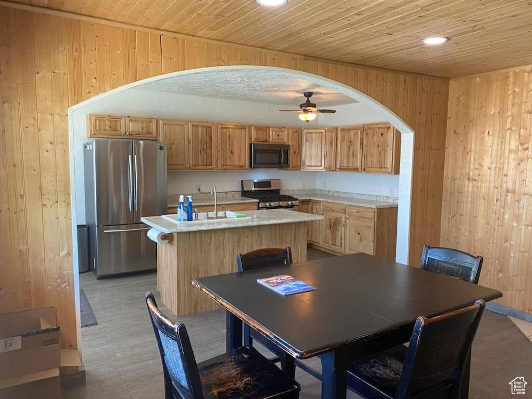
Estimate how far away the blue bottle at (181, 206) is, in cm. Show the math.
Edges: (181, 194), (181, 221)
True size ≈ 26.9 cm
Size in pixels = 221 - 194 = 27 px
Focal length ≈ 400 px
Depth = focal length * true size / size in pixels = 400 * 26.9 / 27 = 398.5 cm
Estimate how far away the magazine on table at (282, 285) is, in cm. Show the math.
Edges: (256, 280), (315, 289)
True size ≈ 33.5 cm
Size in pixels = sqrt((315 - 256)^2 + (289 - 280)^2) = 60 px
Depth = focal length * true size / size in pixels = 400 * 33.5 / 60 = 223.3 cm
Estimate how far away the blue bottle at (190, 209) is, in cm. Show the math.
Edges: (189, 195), (190, 220)
True size ≈ 25.8 cm
Size in pixels = sqrt((190 - 189)^2 + (220 - 195)^2) = 25 px
Depth = focal length * true size / size in pixels = 400 * 25.8 / 25 = 412.8 cm
